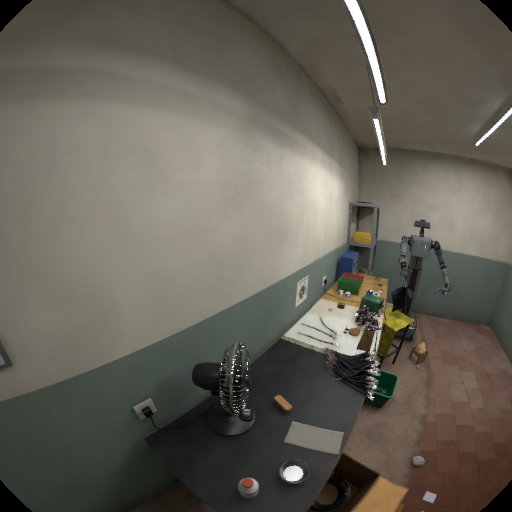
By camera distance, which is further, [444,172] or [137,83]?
[444,172]

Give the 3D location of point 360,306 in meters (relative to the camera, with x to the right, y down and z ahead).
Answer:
(0.865, 0.418, 1.511)

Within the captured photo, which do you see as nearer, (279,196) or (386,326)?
(279,196)

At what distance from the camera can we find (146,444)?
1.723ft

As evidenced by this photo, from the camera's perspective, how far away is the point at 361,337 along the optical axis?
118.2 cm

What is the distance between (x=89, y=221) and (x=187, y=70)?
23.36 inches

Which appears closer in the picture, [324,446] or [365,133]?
[324,446]

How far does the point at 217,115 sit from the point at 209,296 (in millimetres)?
695

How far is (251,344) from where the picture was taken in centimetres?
105.5

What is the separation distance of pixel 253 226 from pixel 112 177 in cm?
62.3

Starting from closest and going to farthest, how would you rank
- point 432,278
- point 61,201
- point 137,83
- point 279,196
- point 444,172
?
point 61,201 < point 137,83 < point 279,196 < point 444,172 < point 432,278

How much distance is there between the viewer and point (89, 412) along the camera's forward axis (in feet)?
1.185

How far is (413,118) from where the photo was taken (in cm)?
138.6

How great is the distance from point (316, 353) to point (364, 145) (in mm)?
3182

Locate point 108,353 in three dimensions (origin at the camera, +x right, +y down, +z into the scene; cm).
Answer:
(-43.4, 28.7, 44.6)

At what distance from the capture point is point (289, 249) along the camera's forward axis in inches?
48.51

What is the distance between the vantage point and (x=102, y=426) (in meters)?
0.387

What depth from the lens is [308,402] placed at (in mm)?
735

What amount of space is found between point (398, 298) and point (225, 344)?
5.796 feet

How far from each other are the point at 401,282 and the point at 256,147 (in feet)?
10.754

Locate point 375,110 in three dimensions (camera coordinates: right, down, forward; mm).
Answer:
(632, -769, 760)

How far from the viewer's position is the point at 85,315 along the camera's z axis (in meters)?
0.392

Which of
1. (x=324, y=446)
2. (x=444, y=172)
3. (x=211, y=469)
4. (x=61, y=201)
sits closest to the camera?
(x=61, y=201)
